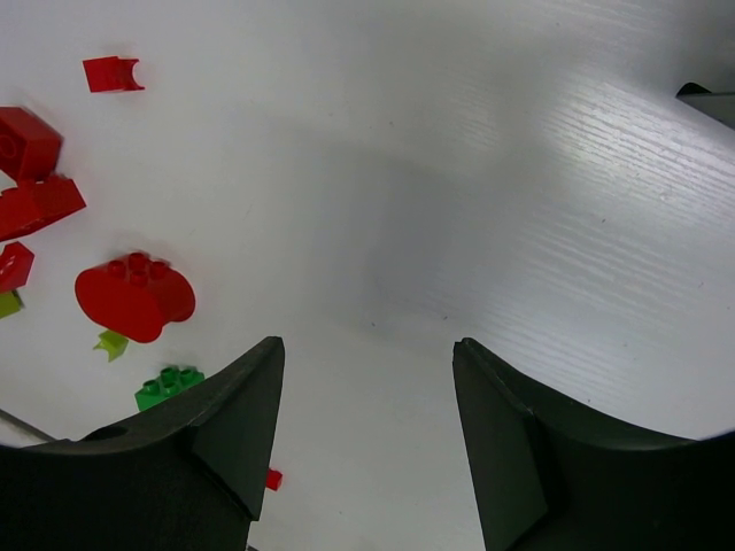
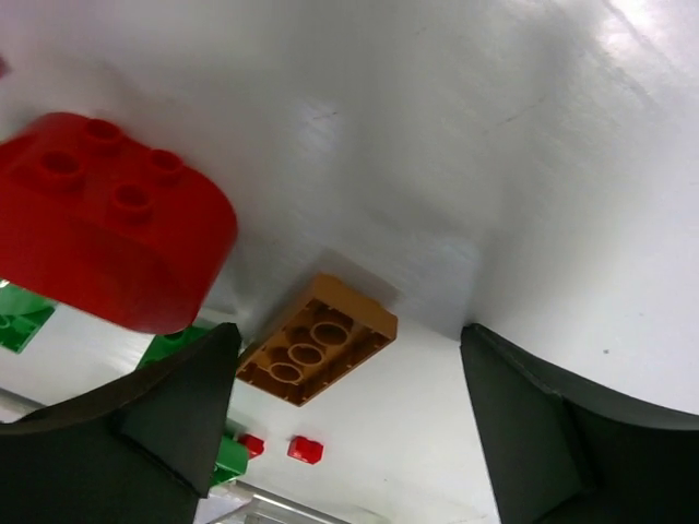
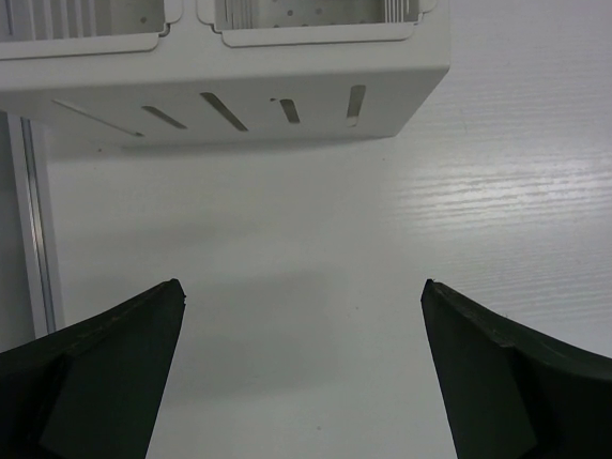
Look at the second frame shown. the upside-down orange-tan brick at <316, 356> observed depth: 6 inches
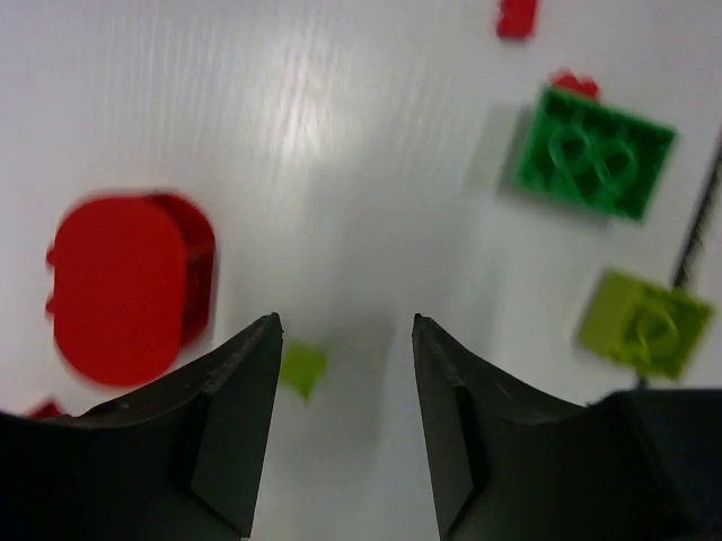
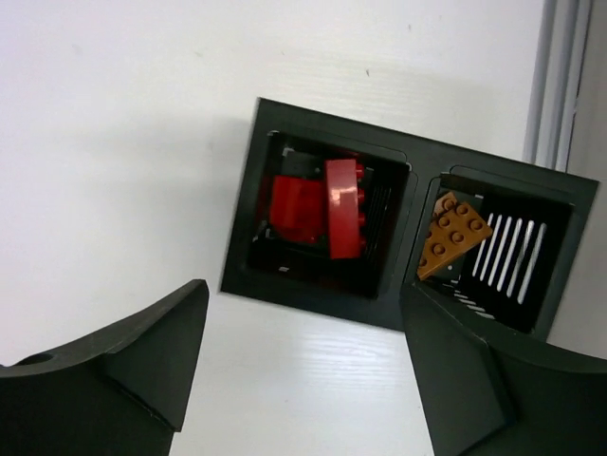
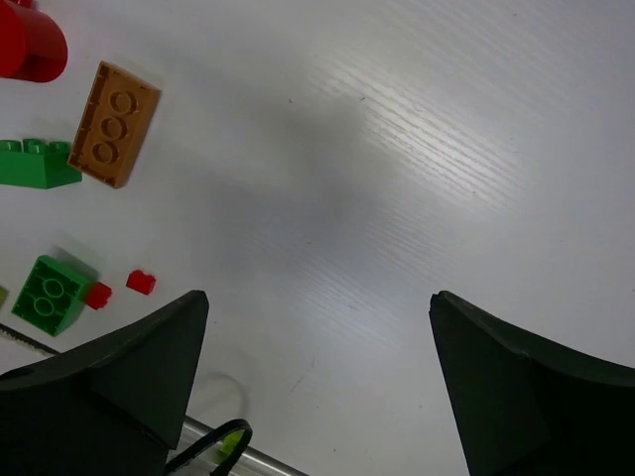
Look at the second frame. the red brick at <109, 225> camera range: 4 inches
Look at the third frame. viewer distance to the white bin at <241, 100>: 7 inches
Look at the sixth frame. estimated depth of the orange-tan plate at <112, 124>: 9 inches
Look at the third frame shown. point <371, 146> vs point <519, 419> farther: point <371, 146>
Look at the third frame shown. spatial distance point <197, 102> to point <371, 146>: 5 inches
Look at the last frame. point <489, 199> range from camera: 9 inches
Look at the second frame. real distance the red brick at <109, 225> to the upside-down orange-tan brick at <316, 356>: 3 inches
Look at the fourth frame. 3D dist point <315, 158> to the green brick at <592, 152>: 4 inches
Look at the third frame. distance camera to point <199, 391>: 11 inches
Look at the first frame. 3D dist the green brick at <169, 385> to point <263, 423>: 8 inches
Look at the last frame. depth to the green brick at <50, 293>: 10 inches
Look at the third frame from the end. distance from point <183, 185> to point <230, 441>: 4 inches
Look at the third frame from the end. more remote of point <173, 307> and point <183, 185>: point <183, 185>
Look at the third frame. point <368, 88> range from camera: 7 inches
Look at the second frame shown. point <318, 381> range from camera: 6 inches
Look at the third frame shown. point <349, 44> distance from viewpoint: 6 inches
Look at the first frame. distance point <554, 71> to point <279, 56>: 5 inches
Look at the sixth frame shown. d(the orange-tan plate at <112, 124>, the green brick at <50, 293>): 5 inches
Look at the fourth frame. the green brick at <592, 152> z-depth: 6 inches
